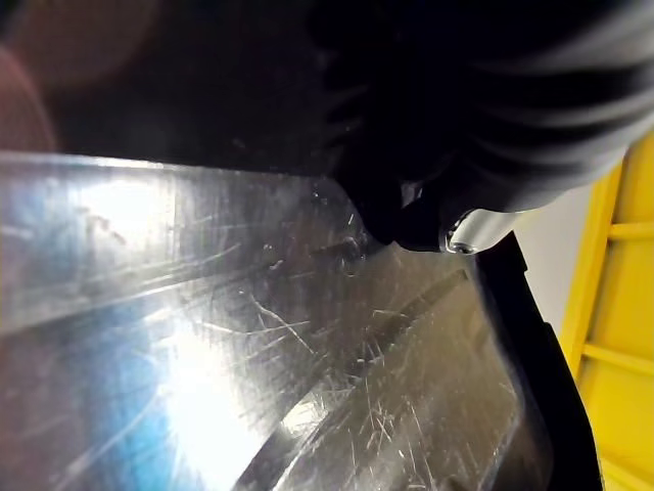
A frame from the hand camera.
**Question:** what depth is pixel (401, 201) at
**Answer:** 0.104 metres

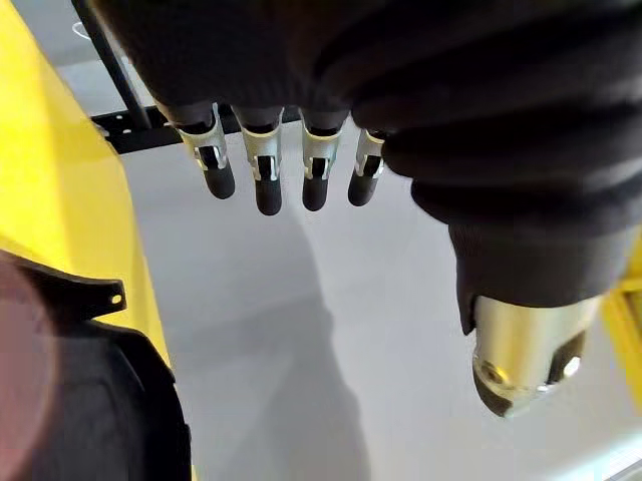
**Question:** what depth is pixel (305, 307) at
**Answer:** 0.642 metres

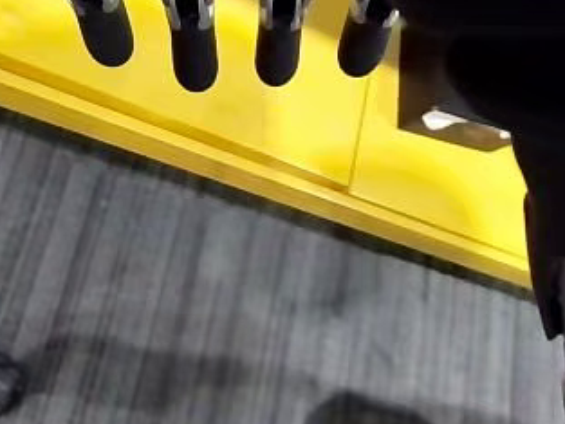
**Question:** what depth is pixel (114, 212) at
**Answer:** 0.598 metres

